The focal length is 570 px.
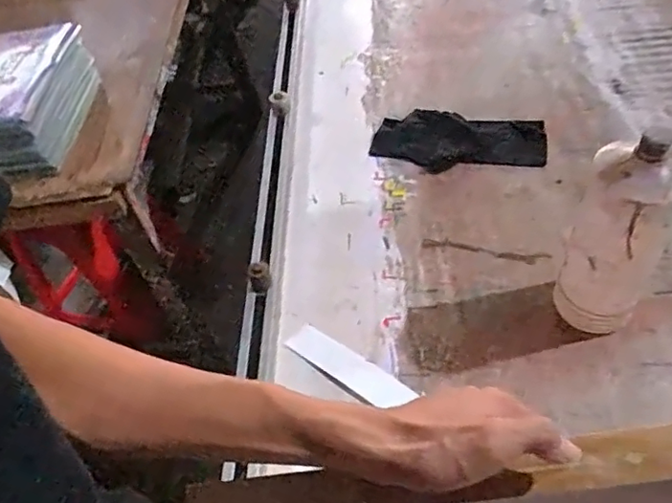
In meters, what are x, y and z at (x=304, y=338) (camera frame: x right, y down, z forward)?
(-0.037, 0.103, 0.675)

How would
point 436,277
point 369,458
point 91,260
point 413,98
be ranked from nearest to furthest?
point 369,458, point 436,277, point 413,98, point 91,260

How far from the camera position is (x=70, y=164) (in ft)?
3.377

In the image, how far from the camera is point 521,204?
773 mm

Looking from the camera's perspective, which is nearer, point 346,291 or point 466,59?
point 346,291

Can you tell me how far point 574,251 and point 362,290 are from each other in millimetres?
248

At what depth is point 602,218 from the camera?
51.5 centimetres

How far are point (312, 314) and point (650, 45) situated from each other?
2.590ft

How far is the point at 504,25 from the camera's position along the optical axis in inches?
44.25

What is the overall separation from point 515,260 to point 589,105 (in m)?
0.380

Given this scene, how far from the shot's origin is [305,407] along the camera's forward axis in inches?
12.87

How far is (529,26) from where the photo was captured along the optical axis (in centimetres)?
111.8

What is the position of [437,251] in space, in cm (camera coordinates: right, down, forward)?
(13.1, -0.1, 73.6)

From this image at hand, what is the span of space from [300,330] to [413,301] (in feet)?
0.456

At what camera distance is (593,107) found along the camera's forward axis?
91.2 centimetres

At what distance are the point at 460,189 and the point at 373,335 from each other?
10.71 inches

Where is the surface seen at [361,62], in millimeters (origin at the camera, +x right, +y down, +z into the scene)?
(47, -347, 1056)

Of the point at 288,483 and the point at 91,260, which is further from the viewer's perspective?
the point at 91,260

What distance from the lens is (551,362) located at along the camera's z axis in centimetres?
61.3

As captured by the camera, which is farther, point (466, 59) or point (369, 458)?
point (466, 59)

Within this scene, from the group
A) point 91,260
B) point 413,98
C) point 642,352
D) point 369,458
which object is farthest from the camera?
point 91,260

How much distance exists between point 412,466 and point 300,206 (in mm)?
550

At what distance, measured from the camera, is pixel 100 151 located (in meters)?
1.077
